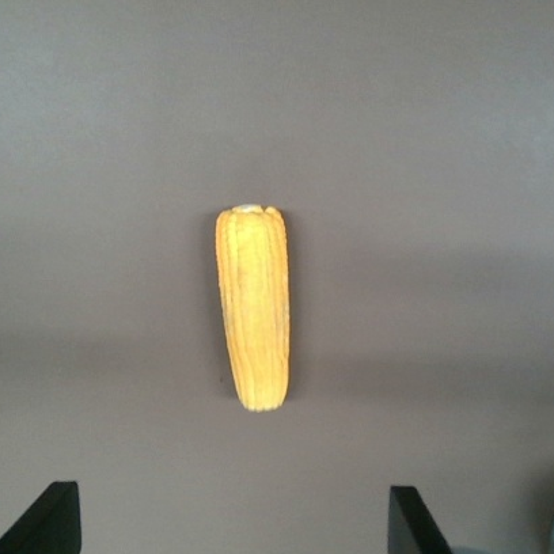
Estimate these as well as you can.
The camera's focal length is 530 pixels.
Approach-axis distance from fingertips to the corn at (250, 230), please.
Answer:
207 millimeters.
